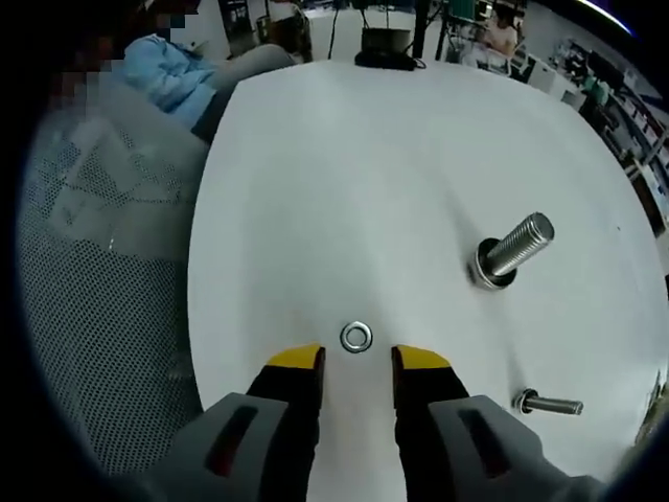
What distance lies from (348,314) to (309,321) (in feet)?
0.081

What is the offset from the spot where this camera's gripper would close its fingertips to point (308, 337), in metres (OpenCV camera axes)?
(-0.038, -0.001, -0.001)

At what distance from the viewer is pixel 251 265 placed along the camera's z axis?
14.7 centimetres

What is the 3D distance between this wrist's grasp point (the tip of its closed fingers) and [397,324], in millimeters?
19

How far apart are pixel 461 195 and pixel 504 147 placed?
0.420 feet

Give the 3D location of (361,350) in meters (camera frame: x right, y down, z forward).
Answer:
(0.005, 0.061, 0.123)

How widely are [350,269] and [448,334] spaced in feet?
0.257

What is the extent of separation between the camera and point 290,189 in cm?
17.4

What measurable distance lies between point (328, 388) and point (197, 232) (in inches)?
6.48

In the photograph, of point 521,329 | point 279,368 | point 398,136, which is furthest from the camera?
point 398,136

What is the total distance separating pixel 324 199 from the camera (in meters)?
0.169

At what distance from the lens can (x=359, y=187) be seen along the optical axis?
0.173 meters

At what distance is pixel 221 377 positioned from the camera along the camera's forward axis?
113mm

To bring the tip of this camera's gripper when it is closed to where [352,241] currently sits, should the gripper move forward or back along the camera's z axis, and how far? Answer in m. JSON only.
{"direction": "forward", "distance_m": 0.026}

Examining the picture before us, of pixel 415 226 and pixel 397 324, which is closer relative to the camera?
pixel 397 324

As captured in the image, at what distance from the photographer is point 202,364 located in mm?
115

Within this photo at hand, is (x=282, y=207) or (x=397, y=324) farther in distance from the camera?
(x=282, y=207)

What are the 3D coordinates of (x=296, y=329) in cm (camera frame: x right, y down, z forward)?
(-3.5, 5.0, 12.9)

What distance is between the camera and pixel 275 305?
0.135 m

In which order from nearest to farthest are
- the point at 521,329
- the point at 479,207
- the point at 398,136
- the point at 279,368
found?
the point at 279,368, the point at 521,329, the point at 479,207, the point at 398,136

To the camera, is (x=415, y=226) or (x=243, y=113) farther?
(x=243, y=113)

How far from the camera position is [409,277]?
142 mm

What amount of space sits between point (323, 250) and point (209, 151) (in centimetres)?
20.7

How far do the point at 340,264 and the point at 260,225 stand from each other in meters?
0.071

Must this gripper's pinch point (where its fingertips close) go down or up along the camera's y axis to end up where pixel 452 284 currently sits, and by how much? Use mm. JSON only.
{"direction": "up", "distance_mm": 31}

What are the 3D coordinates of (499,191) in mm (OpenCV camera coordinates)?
(141, -56, 174)

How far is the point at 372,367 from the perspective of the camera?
0.119 m
